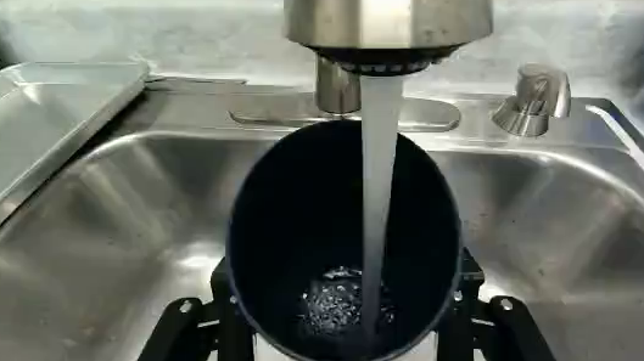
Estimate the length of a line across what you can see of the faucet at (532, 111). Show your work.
Physical span ~ 6.8 cm
Endpoints: (519, 135), (556, 69)
Span in pixels = sqrt((556 - 519)**2 + (135 - 69)**2) = 76 px
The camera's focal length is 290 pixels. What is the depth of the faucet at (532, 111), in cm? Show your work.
Distance = focal length * physical span / span in pixels = 290 * 6.8 / 76 = 25.9 cm
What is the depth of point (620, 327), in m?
0.250
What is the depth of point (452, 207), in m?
0.113
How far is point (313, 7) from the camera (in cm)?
6.6
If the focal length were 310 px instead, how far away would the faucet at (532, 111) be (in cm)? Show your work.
Distance = focal length * physical span / span in pixels = 310 * 6.8 / 76 = 27.7 cm
